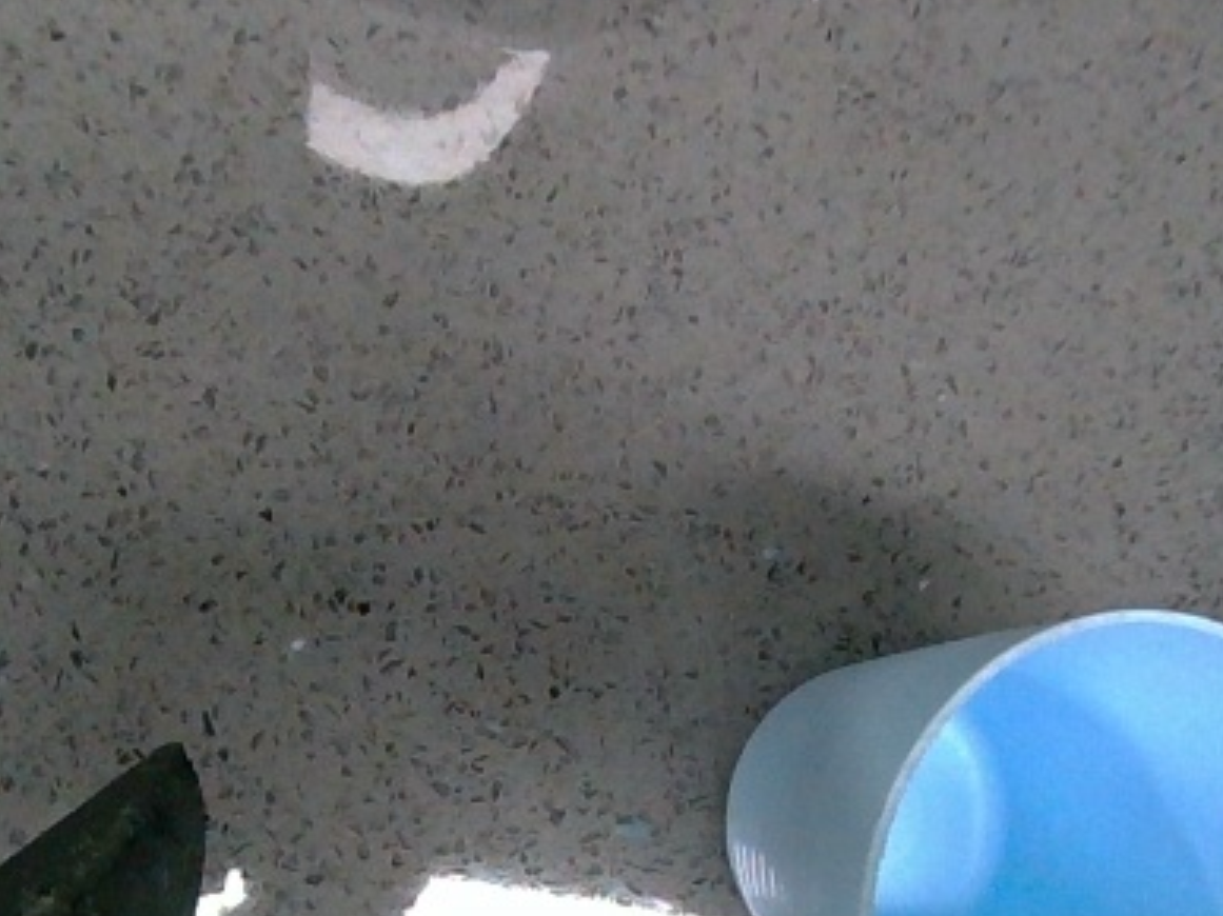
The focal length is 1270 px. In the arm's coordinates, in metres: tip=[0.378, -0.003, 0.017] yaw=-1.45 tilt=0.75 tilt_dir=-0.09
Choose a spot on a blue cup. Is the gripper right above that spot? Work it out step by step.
Blue cup: at (993, 835)
Going straight down, the gripper lands at: (509, 813)
Gap right in the picture: about 0.091 m
Gap up in the picture: about -0.002 m
Picture right, in the arm's axes = (cos(yaw), sin(yaw)) = (cos(-1.45), sin(-1.45)) = (0.121, -0.993)
Picture up, in the arm's axes = (-sin(yaw), cos(yaw)) = (0.993, 0.121)
Move = gap right * picture right + gap up * picture up = 0.091 * (0.121, -0.993) + (-0.002) * (0.993, 0.121) = (0.009, -0.091) m
Target = tip + move = (0.378, -0.003) + (0.009, -0.091) = (0.387, -0.094) m
Distance to move = sqrt(0.009^2 + (-0.091)^2) = 0.091 m
Lined up (within 0.02 m)? 0.091 >= 0.02, so no
